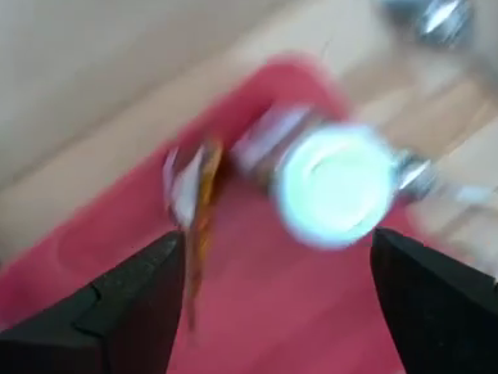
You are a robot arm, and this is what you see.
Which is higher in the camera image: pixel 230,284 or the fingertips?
The fingertips are higher in the camera image.
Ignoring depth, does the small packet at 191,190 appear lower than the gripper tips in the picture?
No.
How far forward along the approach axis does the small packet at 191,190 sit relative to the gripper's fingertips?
I'd say 11.4 centimeters.
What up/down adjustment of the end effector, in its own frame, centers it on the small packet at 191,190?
Move the gripper 3.1 centimeters down.
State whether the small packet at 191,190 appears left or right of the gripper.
For the small packet at 191,190, it's left.
